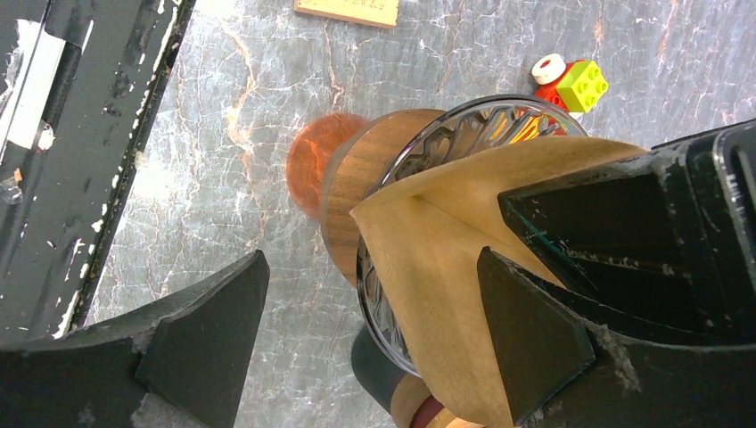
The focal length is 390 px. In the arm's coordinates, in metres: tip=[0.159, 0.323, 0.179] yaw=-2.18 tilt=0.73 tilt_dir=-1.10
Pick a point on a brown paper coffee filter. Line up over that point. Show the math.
Brown paper coffee filter: at (429, 220)
Going straight down, the gripper lands at: (346, 236)
Gap right in the picture ≈ 0.021 m
Gap up in the picture ≈ 0.014 m
Picture right, in the arm's axes = (cos(yaw), sin(yaw)) = (cos(-2.18), sin(-2.18)) = (-0.572, -0.820)
Picture up, in the arm's axes = (-sin(yaw), cos(yaw)) = (0.820, -0.572)
Move = gap right × picture right + gap up × picture up = 0.021 × (-0.572, -0.820) + 0.014 × (0.820, -0.572) = (-0.001, -0.025) m
New position = tip + move = (0.159, 0.323) + (-0.001, -0.025) = (0.158, 0.298) m
Length of the move = √((-0.001)² + (-0.025)²) = 0.025 m
Already lined up (within 0.02 m)? 0.025 ≥ 0.02, so no
